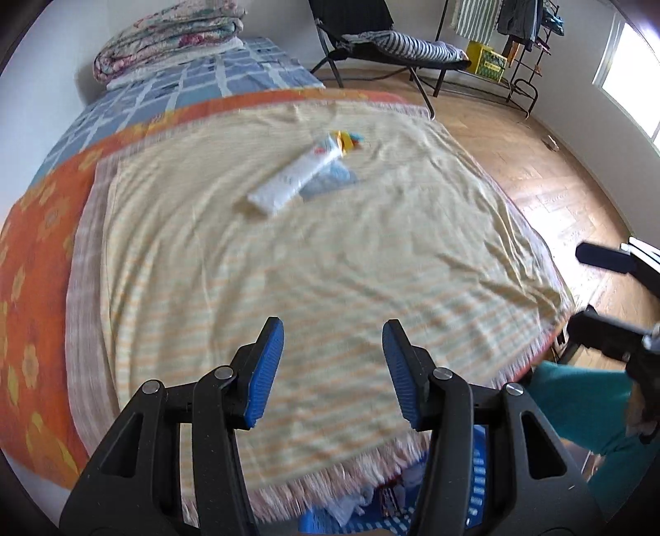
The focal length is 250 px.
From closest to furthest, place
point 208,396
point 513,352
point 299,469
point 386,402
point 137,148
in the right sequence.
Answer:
point 208,396
point 299,469
point 386,402
point 513,352
point 137,148

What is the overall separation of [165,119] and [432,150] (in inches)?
20.49

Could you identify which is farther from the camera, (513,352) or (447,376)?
(513,352)

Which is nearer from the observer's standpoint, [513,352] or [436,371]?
[436,371]

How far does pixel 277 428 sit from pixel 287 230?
180 millimetres

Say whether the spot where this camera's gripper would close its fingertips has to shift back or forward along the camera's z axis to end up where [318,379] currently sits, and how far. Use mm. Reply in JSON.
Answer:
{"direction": "forward", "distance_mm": 50}

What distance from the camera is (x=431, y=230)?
10.89 inches

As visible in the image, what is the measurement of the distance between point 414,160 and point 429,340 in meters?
0.264

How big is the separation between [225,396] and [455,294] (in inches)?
9.07

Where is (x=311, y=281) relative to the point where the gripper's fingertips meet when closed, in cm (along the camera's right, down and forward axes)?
(-1.7, -1.7, 9.2)

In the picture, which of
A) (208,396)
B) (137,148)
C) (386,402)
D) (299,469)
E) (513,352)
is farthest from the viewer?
(137,148)

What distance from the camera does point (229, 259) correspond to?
0.729 feet

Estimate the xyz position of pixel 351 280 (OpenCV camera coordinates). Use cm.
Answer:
(1.8, 1.7, 22.9)

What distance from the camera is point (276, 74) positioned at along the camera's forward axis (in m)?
0.578

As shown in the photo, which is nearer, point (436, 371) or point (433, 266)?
point (436, 371)

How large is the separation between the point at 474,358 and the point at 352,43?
45.48 inches

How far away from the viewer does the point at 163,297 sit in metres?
0.193

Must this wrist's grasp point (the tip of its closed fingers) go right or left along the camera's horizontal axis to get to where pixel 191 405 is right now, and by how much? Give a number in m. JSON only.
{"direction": "left", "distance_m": 0.045}

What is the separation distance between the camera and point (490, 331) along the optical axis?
0.220 m

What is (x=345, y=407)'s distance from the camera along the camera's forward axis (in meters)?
0.172

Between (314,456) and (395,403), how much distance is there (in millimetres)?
77

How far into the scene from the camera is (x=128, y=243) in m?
0.214

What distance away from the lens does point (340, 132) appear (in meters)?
0.308

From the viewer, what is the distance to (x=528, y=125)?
5.342ft

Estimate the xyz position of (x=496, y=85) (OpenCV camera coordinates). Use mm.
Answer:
(1739, -1845, 1777)

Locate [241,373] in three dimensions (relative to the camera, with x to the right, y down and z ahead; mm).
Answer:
(-31, 39, 79)

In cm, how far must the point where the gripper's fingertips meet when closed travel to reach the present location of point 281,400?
8.8
